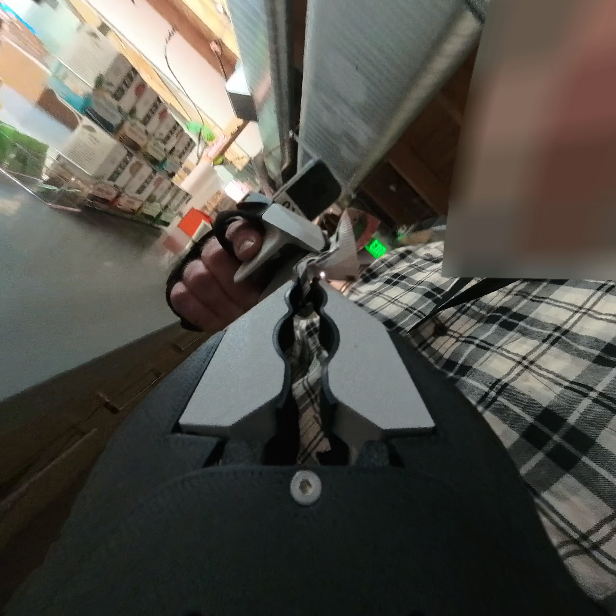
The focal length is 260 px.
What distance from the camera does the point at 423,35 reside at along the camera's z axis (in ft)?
4.186

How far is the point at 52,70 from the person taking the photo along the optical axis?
46.3 cm

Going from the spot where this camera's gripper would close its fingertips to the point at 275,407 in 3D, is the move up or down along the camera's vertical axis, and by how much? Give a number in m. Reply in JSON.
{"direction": "down", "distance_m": 0.042}

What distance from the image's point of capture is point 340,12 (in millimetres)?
1484

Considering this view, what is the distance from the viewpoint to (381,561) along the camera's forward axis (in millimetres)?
41

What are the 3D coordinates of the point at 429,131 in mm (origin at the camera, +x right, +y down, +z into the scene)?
(1381, -2010, 2946)

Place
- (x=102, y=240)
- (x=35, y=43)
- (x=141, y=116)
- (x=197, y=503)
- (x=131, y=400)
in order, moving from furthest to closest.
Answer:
1. (x=35, y=43)
2. (x=141, y=116)
3. (x=131, y=400)
4. (x=102, y=240)
5. (x=197, y=503)

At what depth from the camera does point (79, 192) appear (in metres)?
0.476

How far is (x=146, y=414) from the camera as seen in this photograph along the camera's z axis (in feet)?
0.218

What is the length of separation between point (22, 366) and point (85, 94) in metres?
0.545

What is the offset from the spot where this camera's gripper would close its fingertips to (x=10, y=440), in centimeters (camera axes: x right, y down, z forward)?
(-26.2, 13.2, 7.6)

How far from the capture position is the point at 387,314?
0.289 m

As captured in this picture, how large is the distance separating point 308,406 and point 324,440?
0.040 meters

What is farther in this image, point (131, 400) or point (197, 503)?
point (131, 400)

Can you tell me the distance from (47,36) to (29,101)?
635.1 centimetres

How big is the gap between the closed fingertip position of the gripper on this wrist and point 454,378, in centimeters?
17.1

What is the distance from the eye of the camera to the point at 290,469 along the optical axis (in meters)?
0.051

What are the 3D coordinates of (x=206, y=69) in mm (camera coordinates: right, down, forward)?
(-1951, -4589, 4966)

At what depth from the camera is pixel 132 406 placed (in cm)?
52.2

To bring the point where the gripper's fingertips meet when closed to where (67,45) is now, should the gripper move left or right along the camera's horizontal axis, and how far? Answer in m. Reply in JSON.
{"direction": "left", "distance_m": 0.426}

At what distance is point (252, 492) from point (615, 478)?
218 millimetres

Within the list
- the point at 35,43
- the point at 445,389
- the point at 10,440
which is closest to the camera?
the point at 445,389

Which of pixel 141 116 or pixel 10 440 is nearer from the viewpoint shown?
pixel 10 440

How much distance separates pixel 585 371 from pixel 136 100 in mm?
829

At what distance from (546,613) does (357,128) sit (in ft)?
9.141

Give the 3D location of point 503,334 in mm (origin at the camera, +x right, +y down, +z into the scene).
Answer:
(174, 24, 231)

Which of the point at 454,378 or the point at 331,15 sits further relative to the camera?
the point at 331,15
